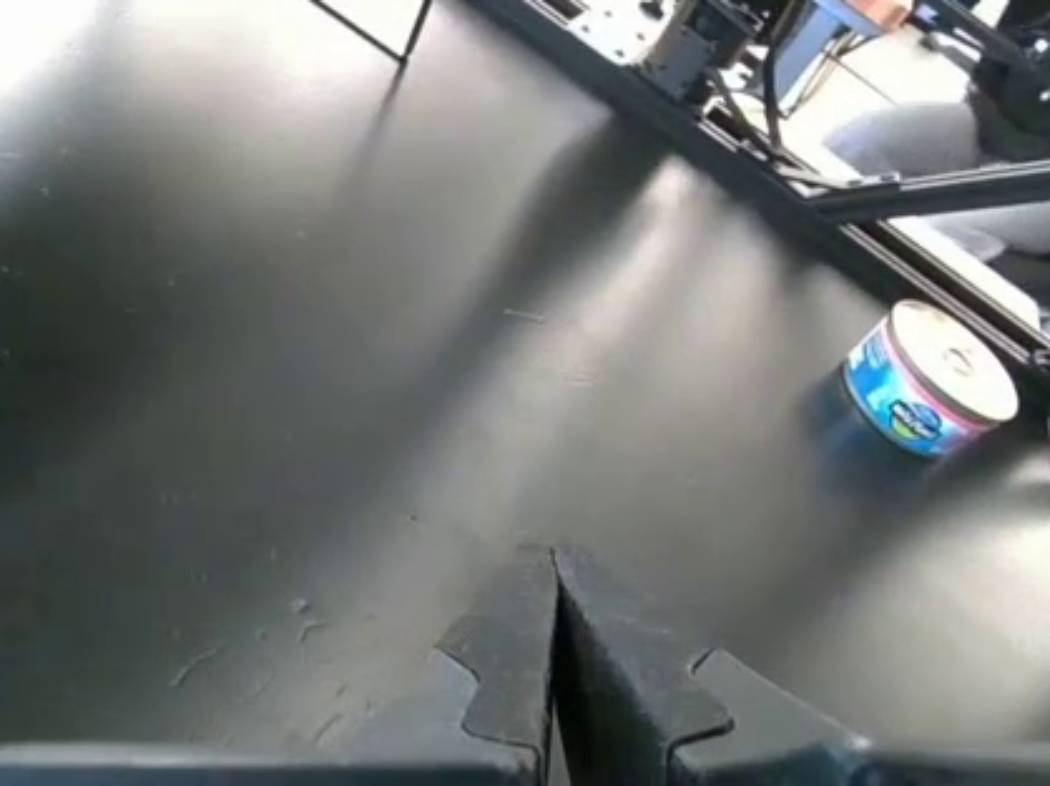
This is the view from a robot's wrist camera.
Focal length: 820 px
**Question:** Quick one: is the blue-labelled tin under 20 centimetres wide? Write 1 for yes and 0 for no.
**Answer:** 1

